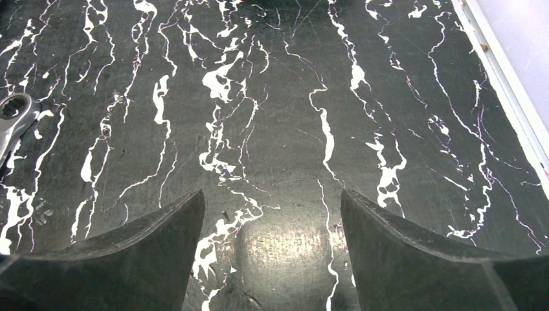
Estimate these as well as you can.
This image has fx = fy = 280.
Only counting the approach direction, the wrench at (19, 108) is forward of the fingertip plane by 4.8 inches.
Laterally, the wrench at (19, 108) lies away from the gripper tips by 9.2 inches to the left.
